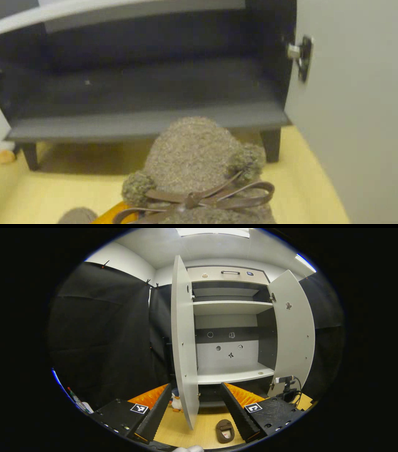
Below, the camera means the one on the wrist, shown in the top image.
Question: Compute the depth of the bow at pixel (190, 202) in camera coordinates.
Answer: By my estimate, the bow at pixel (190, 202) is 0.105 m from the camera.

Question: how far is point (200, 23) from the light shelf at pixel (132, 0) in real life
Answer: In the real scene, the light shelf at pixel (132, 0) and point (200, 23) are separated by 0.337 m, point to point.

Question: distance from the bow at pixel (190, 202) to point (62, 19)?
Answer: The Euclidean distance from the bow at pixel (190, 202) to point (62, 19) measures 0.568 m.

Question: What's the camera depth reading for point (200, 23)?
Answer: The camera sees point (200, 23) at a depth of 0.526 m.

Question: depth check: point (63, 146) beyond the light shelf at pixel (132, 0)?
Answer: Yep

Question: how far away is point (298, 180) from point (260, 81)
Answer: Measured point to point, point (260, 81) and point (298, 180) are 0.221 m apart.

Question: I'd like to know which is nearer the camera: point (181, 41) or point (298, 180).
Answer: In the comparison between point (181, 41) and point (298, 180), the closer to the camera is point (298, 180).

